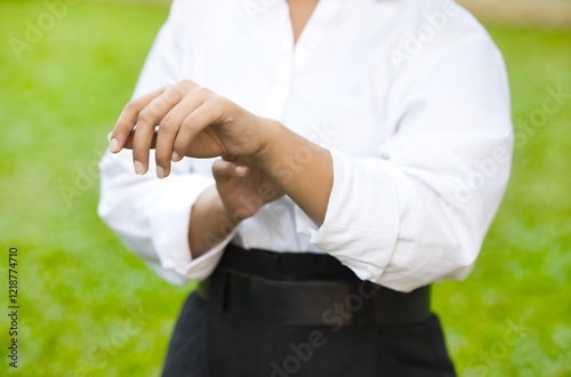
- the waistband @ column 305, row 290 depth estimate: 1.47 metres
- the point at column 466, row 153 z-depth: 1.37 metres
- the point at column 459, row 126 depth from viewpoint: 1.39 metres
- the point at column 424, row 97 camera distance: 1.41 metres
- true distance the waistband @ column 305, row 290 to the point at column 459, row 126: 0.28 metres
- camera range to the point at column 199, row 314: 1.58 metres
